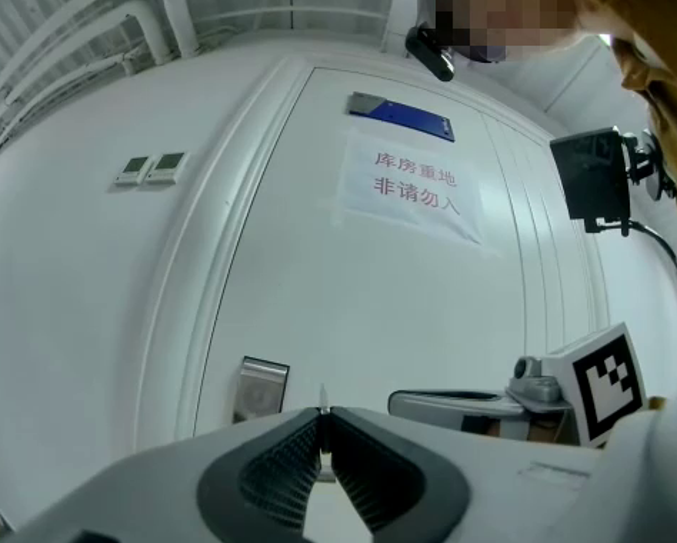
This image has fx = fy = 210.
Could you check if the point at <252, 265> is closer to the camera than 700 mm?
yep
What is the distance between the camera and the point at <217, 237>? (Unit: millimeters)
326 mm
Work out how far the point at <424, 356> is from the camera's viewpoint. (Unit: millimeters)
314 mm
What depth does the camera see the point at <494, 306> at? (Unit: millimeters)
365 mm
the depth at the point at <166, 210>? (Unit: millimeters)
334 mm
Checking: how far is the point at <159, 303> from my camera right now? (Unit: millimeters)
260 mm
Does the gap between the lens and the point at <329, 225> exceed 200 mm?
yep
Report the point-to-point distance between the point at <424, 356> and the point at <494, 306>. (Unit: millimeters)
183 mm
